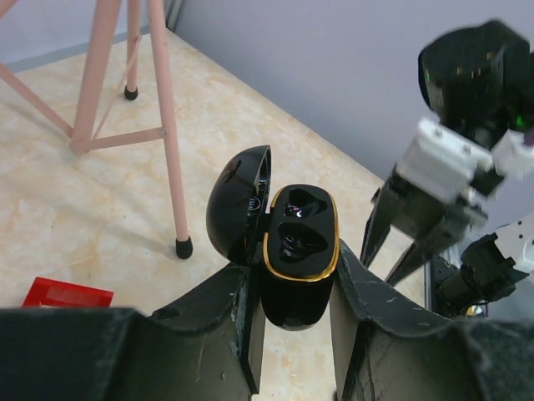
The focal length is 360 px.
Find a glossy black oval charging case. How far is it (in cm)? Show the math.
Pixel: (281, 241)
Opposite edges: (228, 163), (329, 296)
Span in the image = √((329 - 228)² + (296 - 163)²) = 167 px
True span ≈ 5.0 cm
Distance from the camera = focal length × true span / span in the image = 360 × 5.0 / 167 = 10.8 cm
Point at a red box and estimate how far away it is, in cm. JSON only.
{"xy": [52, 292], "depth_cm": 31.7}
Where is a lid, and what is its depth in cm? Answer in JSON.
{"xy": [237, 202], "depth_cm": 9.9}
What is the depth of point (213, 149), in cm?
59.7
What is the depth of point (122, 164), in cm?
47.9
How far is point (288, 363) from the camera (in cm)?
41.5
